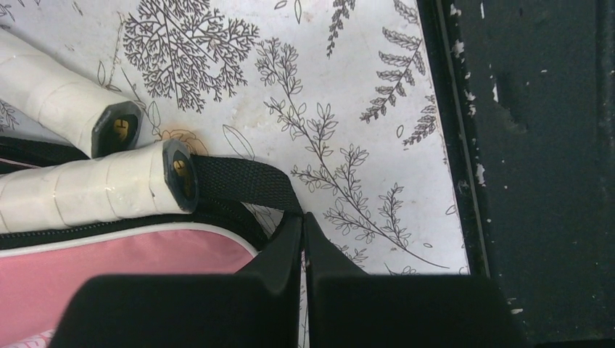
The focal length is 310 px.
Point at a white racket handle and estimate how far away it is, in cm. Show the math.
Location: (82, 112)
Opposite edges: (45, 127), (75, 73)
Size in the image = √((75 − 45)² + (127 − 73)²) = 62 px
True size ≈ 2.5 cm
Distance from the camera = focal length × true size ÷ size in the image = 310 × 2.5 ÷ 62 = 12.5 cm
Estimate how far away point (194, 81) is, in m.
0.133
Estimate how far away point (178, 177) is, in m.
0.125
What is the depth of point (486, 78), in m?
0.110
